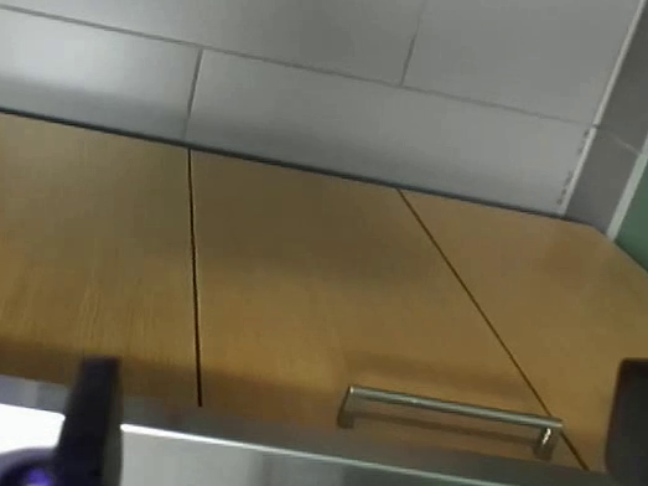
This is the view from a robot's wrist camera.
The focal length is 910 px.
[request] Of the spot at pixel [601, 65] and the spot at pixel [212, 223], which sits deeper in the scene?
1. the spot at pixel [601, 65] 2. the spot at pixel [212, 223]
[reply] 1
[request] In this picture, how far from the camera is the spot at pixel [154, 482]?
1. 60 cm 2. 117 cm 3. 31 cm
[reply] 1
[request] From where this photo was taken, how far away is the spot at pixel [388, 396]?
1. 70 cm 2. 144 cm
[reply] 1
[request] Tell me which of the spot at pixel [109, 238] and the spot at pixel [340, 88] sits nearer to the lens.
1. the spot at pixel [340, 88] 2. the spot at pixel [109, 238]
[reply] 2
